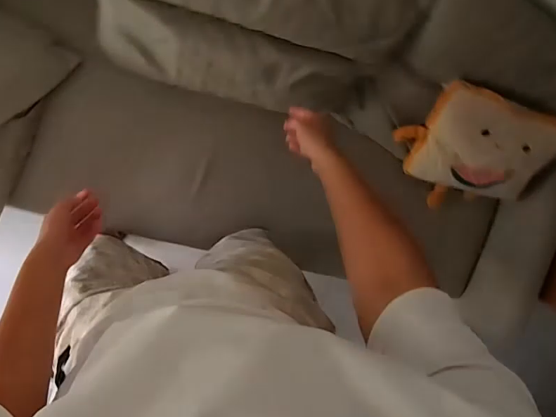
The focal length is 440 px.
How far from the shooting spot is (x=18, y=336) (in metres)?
0.428

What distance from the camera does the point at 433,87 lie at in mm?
891

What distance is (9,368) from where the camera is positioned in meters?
0.412

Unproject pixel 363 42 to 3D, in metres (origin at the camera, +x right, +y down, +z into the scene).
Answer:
(0.170, -0.299, 0.751)

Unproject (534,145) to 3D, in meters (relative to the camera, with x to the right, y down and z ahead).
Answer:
(0.600, -0.138, 0.860)

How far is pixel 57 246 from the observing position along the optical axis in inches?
19.82

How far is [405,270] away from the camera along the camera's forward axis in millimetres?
481

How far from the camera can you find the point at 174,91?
0.924 metres

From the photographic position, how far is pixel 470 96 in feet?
2.702

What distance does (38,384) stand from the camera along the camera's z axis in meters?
0.429

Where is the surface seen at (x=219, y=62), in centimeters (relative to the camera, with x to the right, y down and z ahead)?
(-10.3, -27.8, 79.2)

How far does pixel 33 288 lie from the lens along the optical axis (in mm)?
456

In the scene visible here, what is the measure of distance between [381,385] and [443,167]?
2.689 ft
